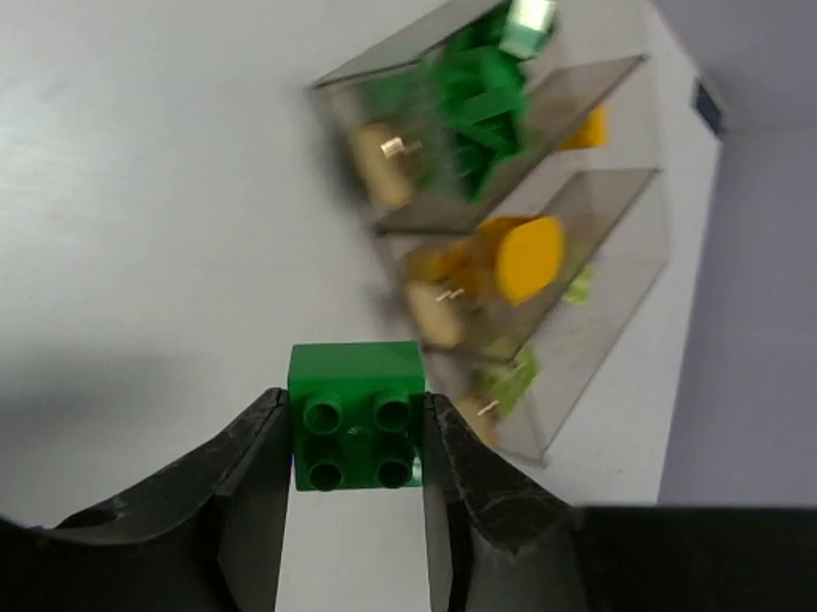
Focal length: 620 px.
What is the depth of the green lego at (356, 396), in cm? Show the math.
Physical span ≈ 3.5 cm
Endpoints: (355, 343), (358, 487)
Apparent span = √((358 − 355)² + (487 − 343)²) = 144 px
Distance = focal length × physical span / apparent span = 620 × 3.5 / 144 = 15.1 cm
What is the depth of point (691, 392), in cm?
76.1
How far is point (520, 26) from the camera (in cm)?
31.4
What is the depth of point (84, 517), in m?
0.07
